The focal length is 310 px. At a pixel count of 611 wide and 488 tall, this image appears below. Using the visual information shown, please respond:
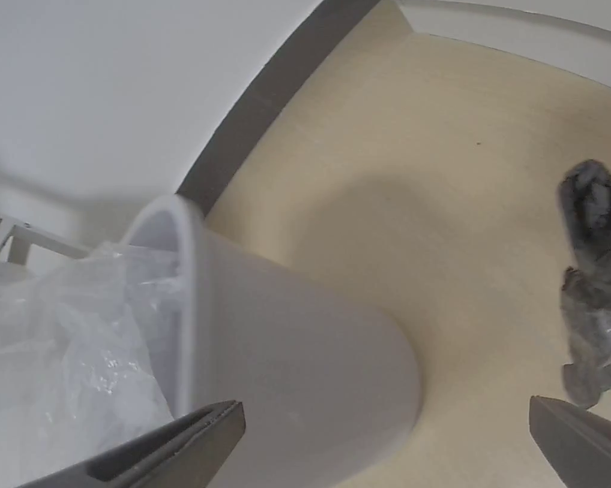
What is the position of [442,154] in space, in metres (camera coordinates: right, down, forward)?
(0.160, -0.109, 0.341)

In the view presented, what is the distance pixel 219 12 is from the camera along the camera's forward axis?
20.03 inches

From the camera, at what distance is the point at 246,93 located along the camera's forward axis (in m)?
0.621

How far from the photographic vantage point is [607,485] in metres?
0.035

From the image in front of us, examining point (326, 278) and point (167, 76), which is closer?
point (326, 278)

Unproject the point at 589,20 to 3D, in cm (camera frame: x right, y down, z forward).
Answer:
(22.6, -19.9, 15.6)

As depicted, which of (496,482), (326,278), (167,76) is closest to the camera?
(496,482)

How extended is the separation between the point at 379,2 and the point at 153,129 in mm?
552

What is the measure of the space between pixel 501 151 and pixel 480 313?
180 mm

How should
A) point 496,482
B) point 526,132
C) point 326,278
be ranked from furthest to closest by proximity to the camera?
1. point 326,278
2. point 526,132
3. point 496,482

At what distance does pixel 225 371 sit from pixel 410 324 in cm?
22.9

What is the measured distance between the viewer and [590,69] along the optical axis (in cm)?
21.1

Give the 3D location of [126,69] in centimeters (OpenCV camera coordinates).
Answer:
(-34.2, -31.3, 51.0)

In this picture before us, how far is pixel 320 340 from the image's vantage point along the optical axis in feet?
0.598

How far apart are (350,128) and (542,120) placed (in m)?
0.291

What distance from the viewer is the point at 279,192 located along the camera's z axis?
0.562 metres

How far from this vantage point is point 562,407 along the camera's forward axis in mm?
61

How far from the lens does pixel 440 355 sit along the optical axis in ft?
0.881

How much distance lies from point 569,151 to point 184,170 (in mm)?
688

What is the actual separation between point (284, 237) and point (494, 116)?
0.351 meters

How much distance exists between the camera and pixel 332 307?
21.4 centimetres

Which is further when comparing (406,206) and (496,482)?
(406,206)

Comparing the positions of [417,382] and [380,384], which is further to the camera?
[417,382]
